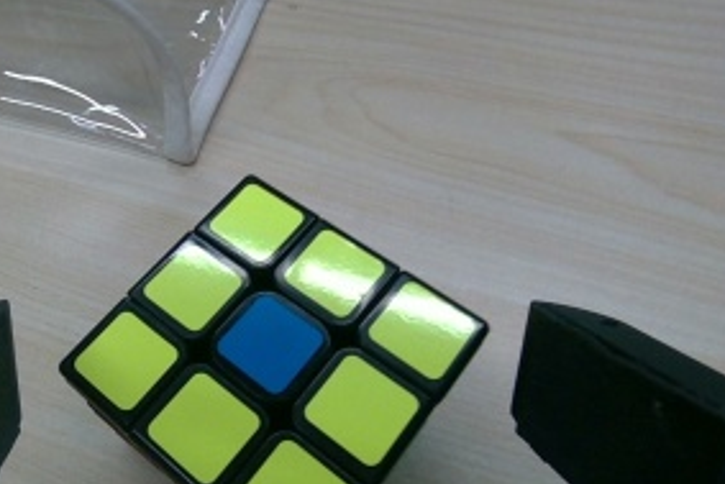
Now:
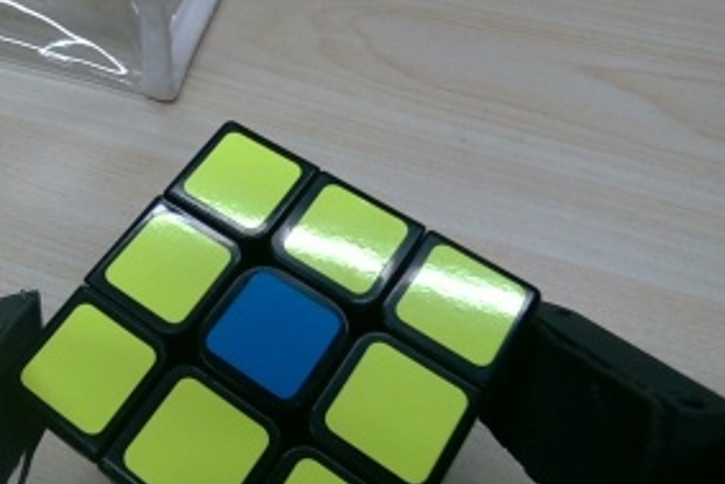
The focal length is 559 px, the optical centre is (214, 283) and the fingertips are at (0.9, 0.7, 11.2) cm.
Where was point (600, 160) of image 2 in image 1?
[575, 217]
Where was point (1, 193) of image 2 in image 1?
[40, 245]
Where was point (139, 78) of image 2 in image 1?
[162, 143]
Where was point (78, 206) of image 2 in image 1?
[107, 257]
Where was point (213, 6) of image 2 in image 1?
[229, 78]
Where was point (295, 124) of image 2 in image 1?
[299, 184]
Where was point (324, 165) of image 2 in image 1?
[322, 214]
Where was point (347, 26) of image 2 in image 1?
[348, 96]
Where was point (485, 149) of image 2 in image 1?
[469, 207]
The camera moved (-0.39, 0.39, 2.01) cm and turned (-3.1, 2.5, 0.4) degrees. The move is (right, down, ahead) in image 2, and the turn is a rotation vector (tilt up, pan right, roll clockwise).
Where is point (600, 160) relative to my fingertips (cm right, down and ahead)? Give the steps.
Match in image 1: (575, 217)
Lens distortion: small
Without the rotation = (575, 217) rotated by (3.1, -2.5, -0.4) degrees = (543, 186)
Parallax in x = 543 - 600 = -57 px
Pixels from centre = 543 - 214 = 329 px
Depth = (focal length · move right - pixels from centre · move ahead) / parallax = (559 · (-0.39) - 329 · 2.01) / (-57) = (-218.01 - 661.29) / (-57) = -879.3 / (-57) = 15.4 cm
Right of the camera ≈ 10.8 cm
Down from the camera ≈ -3.4 cm
From the fingertips = (right, down, depth) - fingertips = (10.8, -3.4, 15.4) - (0.9, 0.7, 11.2) = (9.9, -4.1, 4.2) cm
Would the fingertips close on that exact spot? no
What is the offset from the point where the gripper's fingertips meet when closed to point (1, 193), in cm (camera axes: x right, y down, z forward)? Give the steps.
Match in image 1: (40, 245)
Lens distortion: small
Without the rotation = (40, 245) rotated by (3.1, -2.5, -0.4) degrees = (12, 215)
Parallax in y = 215 - 193 = 22 px
Pixels from centre = 215 - 283 = -68 px
Depth = (focal length · move down - pixels from centre · move ahead) / parallax = (559 · 0.39 - (-68) · 2.01) / 22 = (218.01 - (-136.68)) / 22 = 354.69 / 22 = 16.1 cm
Right of the camera = (x - centre x) · depth / focal length = (1 - 214) · 16.1 / 559 = -6.1 cm
Down from the camera = (y - centre y) · depth / focal length = (193 - 283) · 16.1 / 559 = -2.6 cm
From the fingertips = (right, down, depth) - fingertips = (-6.1, -2.6, 16.1) - (0.9, 0.7, 11.2) = (-7.0, -3.3, 4.9) cm
Would the fingertips close on that exact spot? no
